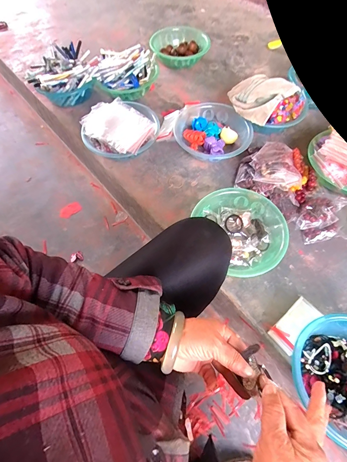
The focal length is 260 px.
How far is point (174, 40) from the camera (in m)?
1.000
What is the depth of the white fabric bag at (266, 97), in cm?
81.6
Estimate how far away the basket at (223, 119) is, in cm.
82.5
